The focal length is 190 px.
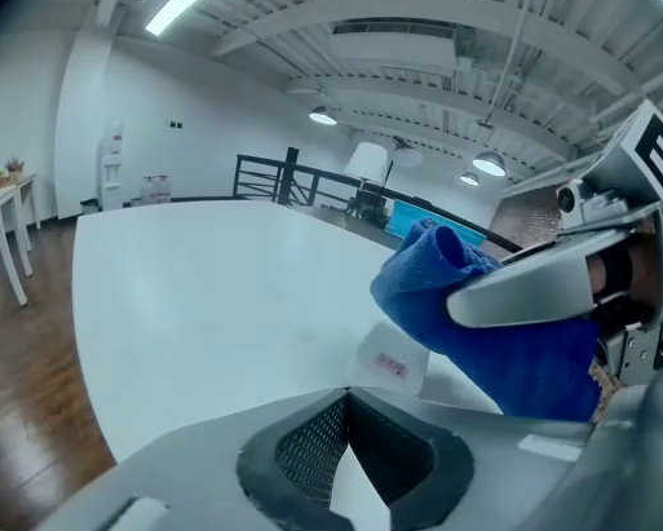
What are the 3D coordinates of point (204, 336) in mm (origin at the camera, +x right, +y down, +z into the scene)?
(-99, 53, 131)

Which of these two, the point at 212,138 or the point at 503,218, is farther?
the point at 503,218

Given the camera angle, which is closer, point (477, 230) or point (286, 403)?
point (286, 403)

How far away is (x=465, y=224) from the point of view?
4.286 feet

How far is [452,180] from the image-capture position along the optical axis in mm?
3947

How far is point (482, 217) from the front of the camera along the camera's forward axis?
3857 millimetres

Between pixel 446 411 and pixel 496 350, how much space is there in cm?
4.3

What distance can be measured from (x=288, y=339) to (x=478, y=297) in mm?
139

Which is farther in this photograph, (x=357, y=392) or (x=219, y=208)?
(x=219, y=208)

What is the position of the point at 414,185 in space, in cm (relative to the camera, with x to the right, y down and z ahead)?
(194.5, -194.7, 429.8)

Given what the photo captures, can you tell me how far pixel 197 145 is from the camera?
2741 mm

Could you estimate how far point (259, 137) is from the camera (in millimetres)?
3533

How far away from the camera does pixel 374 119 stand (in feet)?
12.741

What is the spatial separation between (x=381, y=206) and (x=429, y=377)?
110.1 centimetres

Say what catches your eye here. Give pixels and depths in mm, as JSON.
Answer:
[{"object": "cloth", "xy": [494, 337], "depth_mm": 76}]

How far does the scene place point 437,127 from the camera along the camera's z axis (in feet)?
10.972

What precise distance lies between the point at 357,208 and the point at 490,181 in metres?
4.778

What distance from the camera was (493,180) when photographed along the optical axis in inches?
141.82
